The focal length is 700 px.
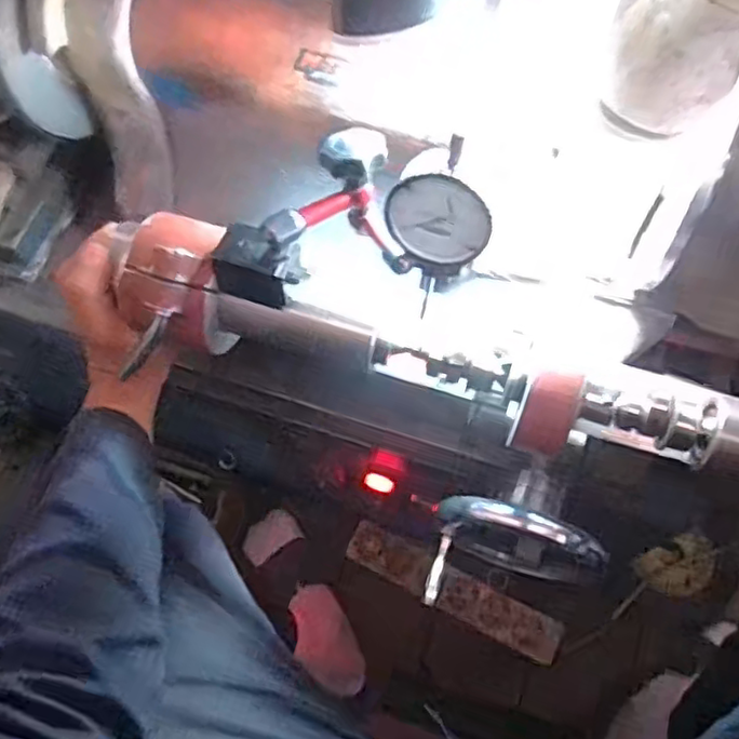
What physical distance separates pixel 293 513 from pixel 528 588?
31.2cm

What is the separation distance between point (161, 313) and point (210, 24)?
0.216 m

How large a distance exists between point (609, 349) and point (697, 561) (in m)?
0.455

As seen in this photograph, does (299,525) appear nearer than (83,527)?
No

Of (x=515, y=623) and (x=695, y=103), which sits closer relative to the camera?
(x=695, y=103)

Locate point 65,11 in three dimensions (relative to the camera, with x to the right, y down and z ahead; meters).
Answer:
(-0.217, -0.256, 0.504)

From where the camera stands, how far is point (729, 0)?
268 mm

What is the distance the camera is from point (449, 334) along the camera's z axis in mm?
619

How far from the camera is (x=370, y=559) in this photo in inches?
36.08

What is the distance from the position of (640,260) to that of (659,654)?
0.566 metres

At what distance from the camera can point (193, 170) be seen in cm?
60.7

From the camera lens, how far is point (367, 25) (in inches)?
14.73

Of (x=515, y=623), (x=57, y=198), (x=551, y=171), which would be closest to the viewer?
(x=551, y=171)

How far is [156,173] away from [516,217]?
31.9cm

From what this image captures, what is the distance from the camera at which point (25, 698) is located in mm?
368

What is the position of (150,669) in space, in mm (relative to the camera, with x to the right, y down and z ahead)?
(-137, 188, 437)

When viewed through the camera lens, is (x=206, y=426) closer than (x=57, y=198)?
No

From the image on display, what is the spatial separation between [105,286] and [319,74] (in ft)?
0.672

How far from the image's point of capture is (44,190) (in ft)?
2.220

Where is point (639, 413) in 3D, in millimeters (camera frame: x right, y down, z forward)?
(160, 26, 414)

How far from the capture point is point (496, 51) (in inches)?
19.45

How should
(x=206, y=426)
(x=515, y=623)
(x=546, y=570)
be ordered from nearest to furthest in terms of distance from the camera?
(x=546, y=570) → (x=206, y=426) → (x=515, y=623)

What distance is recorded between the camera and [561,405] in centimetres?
39.2
